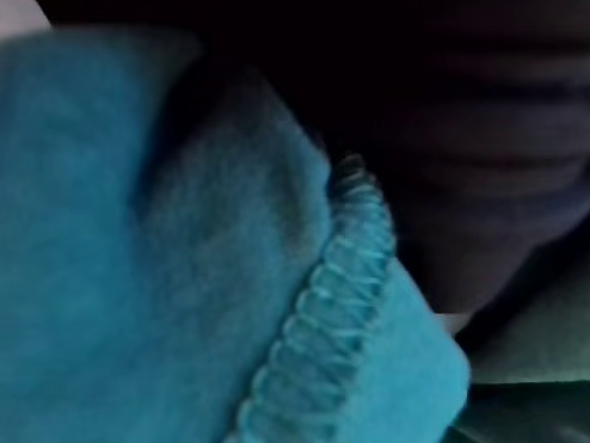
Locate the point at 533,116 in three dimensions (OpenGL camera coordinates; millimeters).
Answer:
(60, 27, -95)

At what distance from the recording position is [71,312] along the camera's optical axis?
0.079m

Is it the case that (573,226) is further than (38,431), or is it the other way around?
(573,226)

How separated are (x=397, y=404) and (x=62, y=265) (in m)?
0.079

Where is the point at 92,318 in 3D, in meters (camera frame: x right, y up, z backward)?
(-0.047, -0.022, -0.081)

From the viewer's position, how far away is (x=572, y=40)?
0.252 ft

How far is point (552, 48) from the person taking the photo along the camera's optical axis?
0.082 metres

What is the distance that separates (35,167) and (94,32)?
0.035 metres

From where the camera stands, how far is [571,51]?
8.2 centimetres

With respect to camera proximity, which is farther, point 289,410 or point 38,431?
point 289,410

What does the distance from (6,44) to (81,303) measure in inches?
2.38

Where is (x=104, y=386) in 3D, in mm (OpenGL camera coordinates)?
(-42, -36, -77)

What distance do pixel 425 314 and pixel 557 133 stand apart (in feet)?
0.178

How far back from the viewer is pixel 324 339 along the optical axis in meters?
0.092

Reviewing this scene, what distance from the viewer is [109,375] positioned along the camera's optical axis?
7.8 centimetres

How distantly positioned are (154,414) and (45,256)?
0.143 feet

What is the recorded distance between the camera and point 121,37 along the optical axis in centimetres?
8.0

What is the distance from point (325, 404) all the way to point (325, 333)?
0.018m

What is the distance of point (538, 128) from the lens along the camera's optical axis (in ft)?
0.309

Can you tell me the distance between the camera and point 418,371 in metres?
0.076
